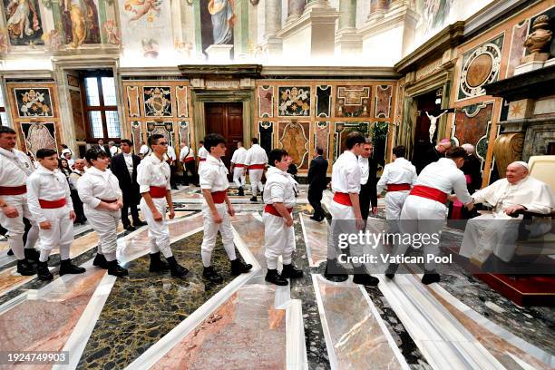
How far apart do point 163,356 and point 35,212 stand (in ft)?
7.11

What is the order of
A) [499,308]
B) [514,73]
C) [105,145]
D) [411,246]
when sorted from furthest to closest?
[105,145] → [514,73] → [411,246] → [499,308]

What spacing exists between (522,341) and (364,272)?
1382mm

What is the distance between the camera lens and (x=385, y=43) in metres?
7.94

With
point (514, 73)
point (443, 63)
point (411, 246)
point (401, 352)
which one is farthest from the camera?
point (443, 63)

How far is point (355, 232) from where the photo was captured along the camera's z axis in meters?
2.95

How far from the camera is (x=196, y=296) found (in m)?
2.70

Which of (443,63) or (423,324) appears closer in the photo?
(423,324)

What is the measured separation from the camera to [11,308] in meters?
2.46

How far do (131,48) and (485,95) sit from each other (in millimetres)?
10259

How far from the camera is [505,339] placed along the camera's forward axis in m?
2.12

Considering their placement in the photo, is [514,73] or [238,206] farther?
[238,206]

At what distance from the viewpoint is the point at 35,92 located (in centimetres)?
879

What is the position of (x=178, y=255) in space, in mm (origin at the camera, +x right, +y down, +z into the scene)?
(-1460, 1033, 3633)

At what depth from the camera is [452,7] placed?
5414mm

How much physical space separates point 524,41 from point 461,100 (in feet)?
4.95

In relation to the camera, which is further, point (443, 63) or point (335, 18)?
point (335, 18)

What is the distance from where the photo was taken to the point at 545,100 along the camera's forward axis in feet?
11.1

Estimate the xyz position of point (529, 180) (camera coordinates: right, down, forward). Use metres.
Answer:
(2.78, -0.05, 2.73)

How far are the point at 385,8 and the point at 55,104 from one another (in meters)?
11.7

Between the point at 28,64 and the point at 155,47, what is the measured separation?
4.57 metres

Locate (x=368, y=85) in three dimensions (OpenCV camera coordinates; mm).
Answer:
(3158, -3440, 8562)

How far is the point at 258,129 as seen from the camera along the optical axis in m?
8.99
